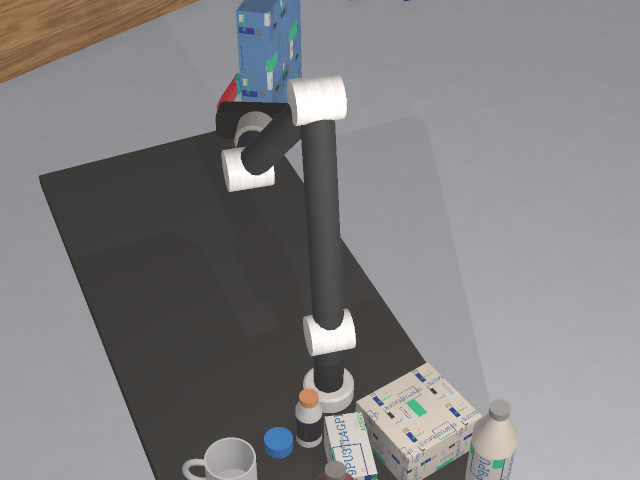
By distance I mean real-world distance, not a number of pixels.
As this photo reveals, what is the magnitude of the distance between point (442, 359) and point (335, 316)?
112.5 centimetres

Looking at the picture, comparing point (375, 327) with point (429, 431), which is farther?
point (375, 327)

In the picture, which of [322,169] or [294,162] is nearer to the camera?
[322,169]

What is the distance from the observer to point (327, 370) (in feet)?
5.63

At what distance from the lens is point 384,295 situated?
2888 mm

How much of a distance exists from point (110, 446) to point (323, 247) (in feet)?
3.82

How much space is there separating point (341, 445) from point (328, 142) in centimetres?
47.3

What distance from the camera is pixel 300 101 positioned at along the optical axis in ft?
4.75

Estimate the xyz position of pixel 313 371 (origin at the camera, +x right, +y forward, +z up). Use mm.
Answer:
(-11, 1787, -222)

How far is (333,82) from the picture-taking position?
146.0 cm

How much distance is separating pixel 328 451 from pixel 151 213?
709 millimetres

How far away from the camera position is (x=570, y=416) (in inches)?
101.65

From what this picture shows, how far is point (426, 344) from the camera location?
275.6 centimetres

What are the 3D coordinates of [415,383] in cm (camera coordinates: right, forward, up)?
(15.5, 171.3, -23.3)

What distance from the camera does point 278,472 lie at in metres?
1.68

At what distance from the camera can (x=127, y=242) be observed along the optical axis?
6.816 ft

